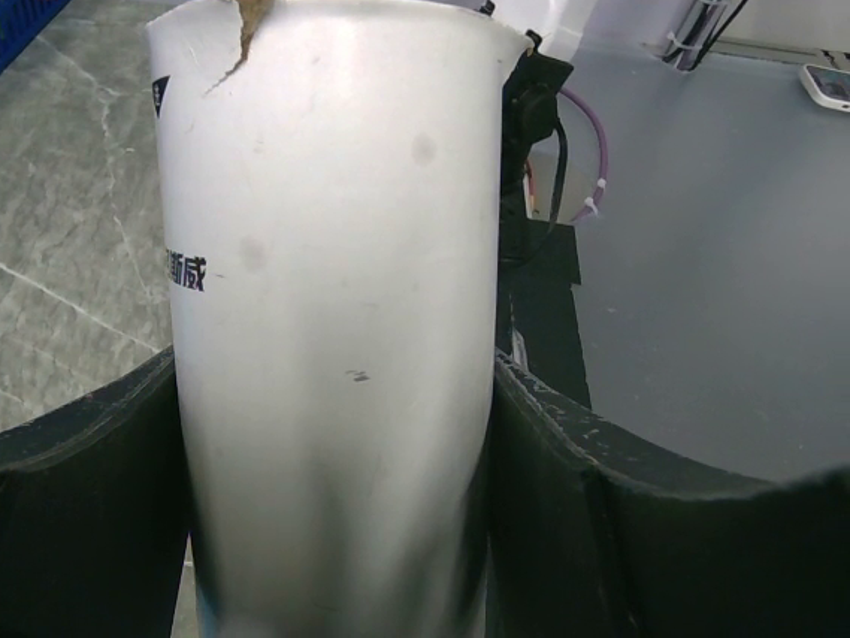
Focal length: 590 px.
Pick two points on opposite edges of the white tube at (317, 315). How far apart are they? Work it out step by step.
Actual size ≈ 5.6 cm
Edge pixels: (172, 313), (493, 318)
Apparent size = sqrt((493 - 172)^2 + (318 - 313)^2) = 321 px
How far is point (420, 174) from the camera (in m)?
0.09
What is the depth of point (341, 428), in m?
0.09
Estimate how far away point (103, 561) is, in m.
0.08
